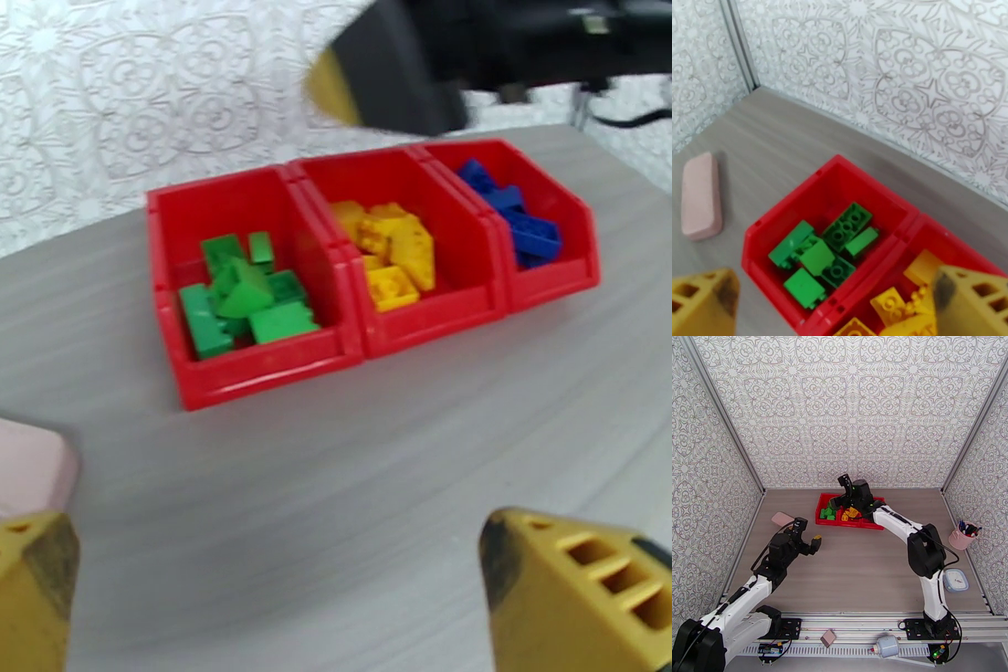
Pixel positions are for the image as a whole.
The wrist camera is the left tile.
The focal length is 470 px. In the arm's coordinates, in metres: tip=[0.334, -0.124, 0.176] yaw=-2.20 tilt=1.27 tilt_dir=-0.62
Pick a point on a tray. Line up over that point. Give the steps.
Tray: at (268, 376)
Spot straight below the gripper: (287, 631)
Offset right in the image ≈ -0.007 m
Offset up in the image ≈ 0.152 m
Image right, in the arm's axes = (cos(yaw), sin(yaw)) = (cos(-2.20), sin(-2.20)) = (-0.589, -0.808)
Image up, in the arm's axes = (-sin(yaw), cos(yaw)) = (0.808, -0.589)
Move = offset right × image right + offset up × image up = -0.007 × (-0.589, -0.808) + 0.152 × (0.808, -0.589) = (0.127, -0.084) m
Target = tip + move = (0.334, -0.124) + (0.127, -0.084) = (0.461, -0.208) m
Distance to move = √(0.127² + (-0.084)²) = 0.152 m
Lined up to begin with (within 0.02 m)? 0.152 ≥ 0.02, so no
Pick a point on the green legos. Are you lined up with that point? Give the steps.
Green legos: at (243, 298)
Spot straight below the gripper: (287, 631)
Offset right in the image ≈ -0.023 m
Offset up in the image ≈ 0.213 m
Image right, in the arm's axes = (cos(yaw), sin(yaw)) = (cos(-2.20), sin(-2.20)) = (-0.589, -0.808)
Image up, in the arm's axes = (-sin(yaw), cos(yaw)) = (0.808, -0.589)
Move = offset right × image right + offset up × image up = -0.023 × (-0.589, -0.808) + 0.213 × (0.808, -0.589) = (0.186, -0.107) m
Target = tip + move = (0.334, -0.124) + (0.186, -0.107) = (0.520, -0.231) m
Distance to move = √(0.186² + (-0.107)²) = 0.215 m
Lined up (within 0.02 m)? 0.215 ≥ 0.02, so no
